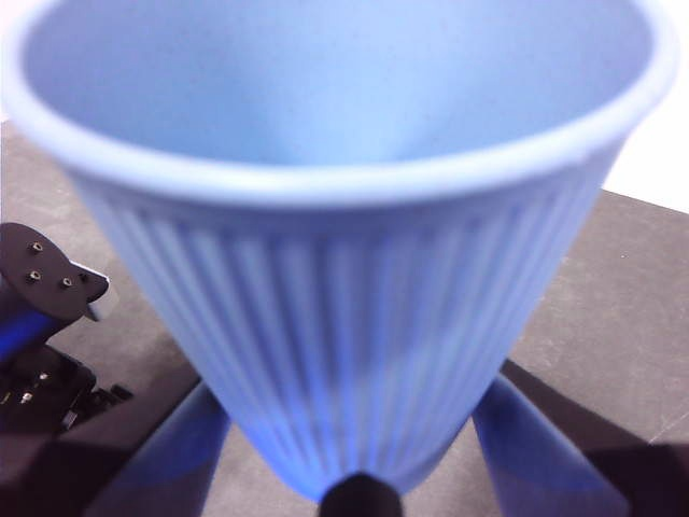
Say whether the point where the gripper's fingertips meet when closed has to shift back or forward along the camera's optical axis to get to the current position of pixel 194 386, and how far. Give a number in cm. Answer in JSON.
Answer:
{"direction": "back", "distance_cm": 3.4}

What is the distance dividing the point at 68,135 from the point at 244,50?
6.1cm

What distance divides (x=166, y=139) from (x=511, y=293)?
68 mm

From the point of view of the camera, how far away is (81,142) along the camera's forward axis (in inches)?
1.90

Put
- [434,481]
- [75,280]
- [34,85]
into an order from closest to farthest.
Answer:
[34,85] → [75,280] → [434,481]

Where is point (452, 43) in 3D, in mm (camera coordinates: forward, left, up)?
(100, -20, 44)

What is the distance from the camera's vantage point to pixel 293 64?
10.8cm

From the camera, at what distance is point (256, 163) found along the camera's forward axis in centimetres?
11.4

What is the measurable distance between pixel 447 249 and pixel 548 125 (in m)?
0.046

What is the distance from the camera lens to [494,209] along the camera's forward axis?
0.157 ft

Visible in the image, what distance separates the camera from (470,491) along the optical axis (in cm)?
39.4

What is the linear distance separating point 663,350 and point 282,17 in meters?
0.551

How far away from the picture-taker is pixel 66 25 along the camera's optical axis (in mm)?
70

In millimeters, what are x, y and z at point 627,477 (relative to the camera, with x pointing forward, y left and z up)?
(67, -38, -30)

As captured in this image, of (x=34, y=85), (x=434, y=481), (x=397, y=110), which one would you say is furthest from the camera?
(x=434, y=481)

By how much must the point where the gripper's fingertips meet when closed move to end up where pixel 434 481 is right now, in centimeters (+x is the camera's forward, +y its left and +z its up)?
(26.4, -6.6, -15.8)

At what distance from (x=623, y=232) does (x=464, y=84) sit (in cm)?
65.3

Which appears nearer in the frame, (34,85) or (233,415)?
(34,85)

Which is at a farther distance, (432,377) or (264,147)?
(264,147)

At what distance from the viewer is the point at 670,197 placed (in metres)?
0.679

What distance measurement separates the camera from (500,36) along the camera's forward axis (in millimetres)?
92

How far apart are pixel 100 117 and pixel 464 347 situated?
65mm

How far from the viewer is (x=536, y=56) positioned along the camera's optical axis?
0.086 metres

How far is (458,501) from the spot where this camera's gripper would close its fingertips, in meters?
0.316

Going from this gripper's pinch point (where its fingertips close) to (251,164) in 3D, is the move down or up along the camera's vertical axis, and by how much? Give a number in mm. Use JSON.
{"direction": "up", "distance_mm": 48}

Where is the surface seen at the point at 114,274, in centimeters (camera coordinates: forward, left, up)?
(54.4, 26.6, -1.9)

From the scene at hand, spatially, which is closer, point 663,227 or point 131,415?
point 131,415
